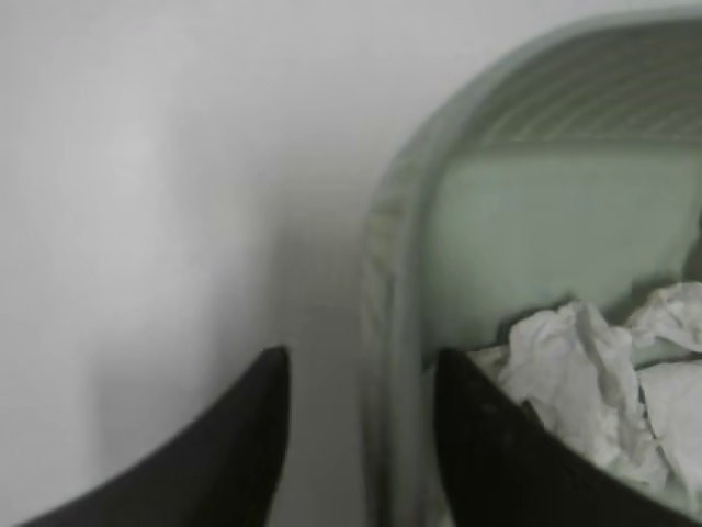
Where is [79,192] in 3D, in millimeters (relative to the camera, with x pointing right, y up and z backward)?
(-86, 17, -172)

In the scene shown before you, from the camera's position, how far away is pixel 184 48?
174 millimetres

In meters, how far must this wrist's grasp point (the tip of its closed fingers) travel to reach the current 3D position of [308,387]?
0.08

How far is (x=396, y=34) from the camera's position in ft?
0.62

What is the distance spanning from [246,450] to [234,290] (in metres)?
0.11

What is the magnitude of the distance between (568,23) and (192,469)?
189 millimetres

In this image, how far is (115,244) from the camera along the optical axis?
6.92 inches

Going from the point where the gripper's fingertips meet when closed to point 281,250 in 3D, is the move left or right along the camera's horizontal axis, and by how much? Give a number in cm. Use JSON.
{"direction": "left", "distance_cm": 2.6}

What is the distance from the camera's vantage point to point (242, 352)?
0.19m

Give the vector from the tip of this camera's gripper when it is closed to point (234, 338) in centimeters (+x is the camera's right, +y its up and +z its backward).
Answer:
(-4.3, 0.0, -6.6)

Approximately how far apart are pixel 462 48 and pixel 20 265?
0.16 metres

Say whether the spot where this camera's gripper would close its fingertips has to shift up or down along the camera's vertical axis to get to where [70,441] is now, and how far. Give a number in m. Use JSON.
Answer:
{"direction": "down", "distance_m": 0.033}

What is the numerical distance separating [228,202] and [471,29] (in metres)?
0.10

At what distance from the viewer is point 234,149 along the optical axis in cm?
18.0

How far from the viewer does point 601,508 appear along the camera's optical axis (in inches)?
2.53

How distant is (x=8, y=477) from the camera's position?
0.18 meters

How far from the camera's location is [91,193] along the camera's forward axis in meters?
0.17

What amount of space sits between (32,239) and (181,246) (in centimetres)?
4.4

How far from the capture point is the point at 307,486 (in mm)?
198

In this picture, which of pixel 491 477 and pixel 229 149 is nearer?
pixel 491 477

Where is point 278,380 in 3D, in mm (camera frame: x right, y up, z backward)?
(-14, -26, -103)

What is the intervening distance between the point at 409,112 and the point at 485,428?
0.428 feet

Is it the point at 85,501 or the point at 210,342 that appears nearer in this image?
the point at 85,501

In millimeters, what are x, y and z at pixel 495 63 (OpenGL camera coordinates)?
(51, 64, -192)
